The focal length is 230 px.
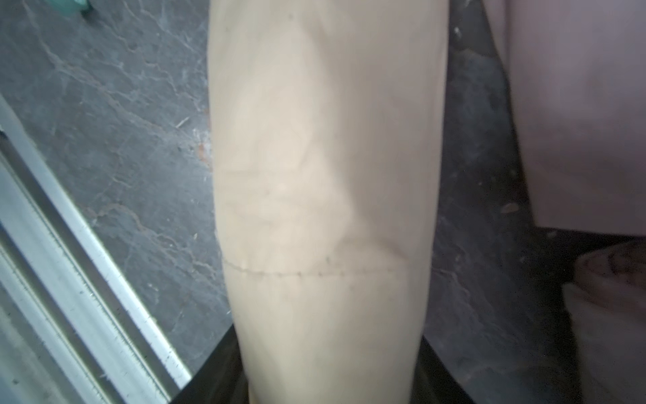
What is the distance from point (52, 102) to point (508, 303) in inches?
8.57

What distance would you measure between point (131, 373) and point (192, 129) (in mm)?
118

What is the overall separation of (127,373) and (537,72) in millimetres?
204

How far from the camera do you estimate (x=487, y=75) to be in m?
0.09

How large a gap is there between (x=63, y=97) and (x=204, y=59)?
69 mm

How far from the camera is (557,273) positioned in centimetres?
9.2

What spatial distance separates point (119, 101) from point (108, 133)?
0.01 m

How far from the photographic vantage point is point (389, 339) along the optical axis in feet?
0.18

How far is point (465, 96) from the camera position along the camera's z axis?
0.294 feet

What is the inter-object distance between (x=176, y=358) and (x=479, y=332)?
0.461ft

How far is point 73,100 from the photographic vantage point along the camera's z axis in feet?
0.34

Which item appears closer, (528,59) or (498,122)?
(528,59)

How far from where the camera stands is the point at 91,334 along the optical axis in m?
0.11

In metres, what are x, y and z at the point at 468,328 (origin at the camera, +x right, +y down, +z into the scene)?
(0.065, 0.053, 0.097)

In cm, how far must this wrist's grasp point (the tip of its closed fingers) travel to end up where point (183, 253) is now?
6.9

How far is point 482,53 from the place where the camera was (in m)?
0.09

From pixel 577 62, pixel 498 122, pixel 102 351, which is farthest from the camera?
pixel 102 351

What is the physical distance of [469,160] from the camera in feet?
0.30

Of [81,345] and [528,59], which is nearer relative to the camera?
[528,59]

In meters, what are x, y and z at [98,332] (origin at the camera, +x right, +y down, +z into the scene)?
(-0.110, 0.063, 0.113)

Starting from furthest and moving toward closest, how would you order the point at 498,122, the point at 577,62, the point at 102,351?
the point at 102,351 > the point at 498,122 > the point at 577,62

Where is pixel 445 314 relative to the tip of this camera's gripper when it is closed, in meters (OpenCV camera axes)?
(0.054, -0.003, 0.002)

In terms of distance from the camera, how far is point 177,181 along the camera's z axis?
10.1cm

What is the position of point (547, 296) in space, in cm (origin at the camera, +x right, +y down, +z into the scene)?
(9.5, 3.9, 9.3)

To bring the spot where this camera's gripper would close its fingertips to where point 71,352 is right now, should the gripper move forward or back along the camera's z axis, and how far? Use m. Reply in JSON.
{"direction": "forward", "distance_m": 0.020}

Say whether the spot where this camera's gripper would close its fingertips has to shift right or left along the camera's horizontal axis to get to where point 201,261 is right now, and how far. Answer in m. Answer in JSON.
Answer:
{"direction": "left", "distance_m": 0.054}

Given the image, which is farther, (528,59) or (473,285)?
(473,285)
